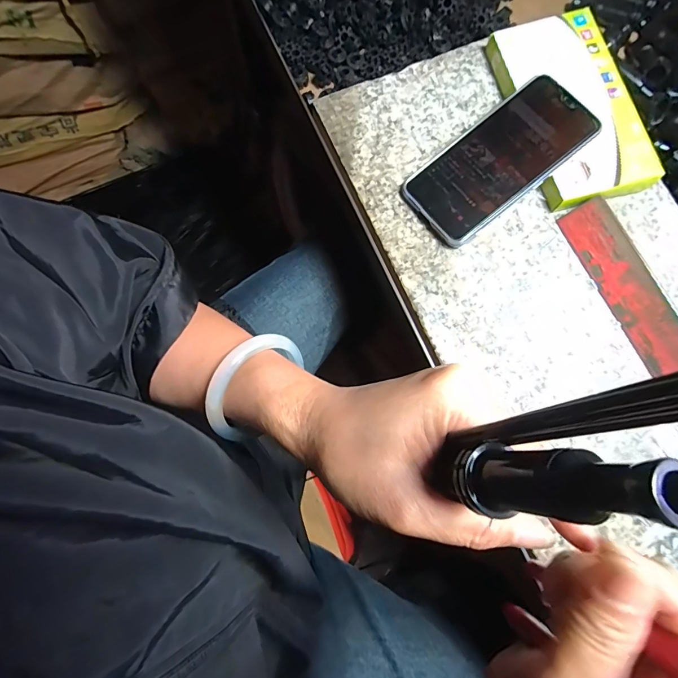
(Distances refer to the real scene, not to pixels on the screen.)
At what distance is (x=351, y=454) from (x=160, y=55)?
1.12 metres

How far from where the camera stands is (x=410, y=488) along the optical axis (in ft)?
0.50

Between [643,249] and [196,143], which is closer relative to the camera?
[643,249]

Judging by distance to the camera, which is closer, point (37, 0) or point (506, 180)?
point (506, 180)

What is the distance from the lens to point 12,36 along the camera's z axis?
0.78m

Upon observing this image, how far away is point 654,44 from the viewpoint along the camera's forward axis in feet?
1.26

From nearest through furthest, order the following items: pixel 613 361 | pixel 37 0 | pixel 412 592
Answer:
pixel 613 361 → pixel 412 592 → pixel 37 0

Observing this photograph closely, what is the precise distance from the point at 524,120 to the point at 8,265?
0.38 m

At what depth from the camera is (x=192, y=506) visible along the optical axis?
8.19 inches

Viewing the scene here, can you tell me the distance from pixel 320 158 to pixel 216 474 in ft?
2.07

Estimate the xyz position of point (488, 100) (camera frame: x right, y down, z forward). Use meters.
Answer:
(0.141, -0.225, 0.374)

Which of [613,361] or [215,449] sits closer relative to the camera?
[215,449]

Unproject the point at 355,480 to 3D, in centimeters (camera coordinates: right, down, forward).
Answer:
(0.7, 5.7, 16.1)

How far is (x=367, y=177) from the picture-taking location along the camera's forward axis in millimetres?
356

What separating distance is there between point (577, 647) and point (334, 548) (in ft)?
1.46

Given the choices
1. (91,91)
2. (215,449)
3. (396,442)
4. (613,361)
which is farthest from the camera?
(91,91)

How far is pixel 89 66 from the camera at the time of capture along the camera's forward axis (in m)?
0.92

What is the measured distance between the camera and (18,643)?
0.498 feet

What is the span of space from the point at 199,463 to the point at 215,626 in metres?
0.12

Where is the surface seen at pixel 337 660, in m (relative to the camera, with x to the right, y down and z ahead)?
(-0.001, 0.324, 0.398)

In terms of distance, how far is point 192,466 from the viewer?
0.22 metres

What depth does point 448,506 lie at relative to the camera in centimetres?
15.1

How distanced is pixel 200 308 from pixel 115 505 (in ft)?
0.45
